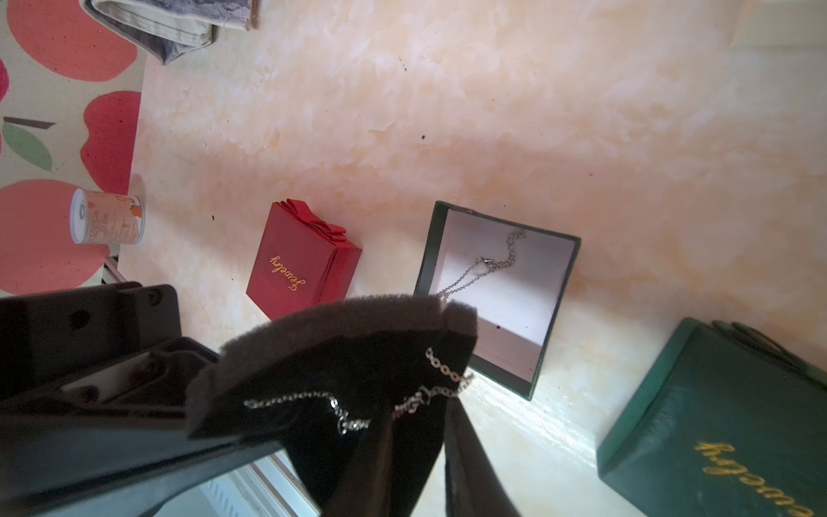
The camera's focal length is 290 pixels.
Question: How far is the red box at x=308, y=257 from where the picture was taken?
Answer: roughly 220 millimetres

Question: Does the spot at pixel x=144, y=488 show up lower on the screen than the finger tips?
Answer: yes

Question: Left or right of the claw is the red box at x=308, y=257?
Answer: left

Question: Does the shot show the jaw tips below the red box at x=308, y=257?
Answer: yes

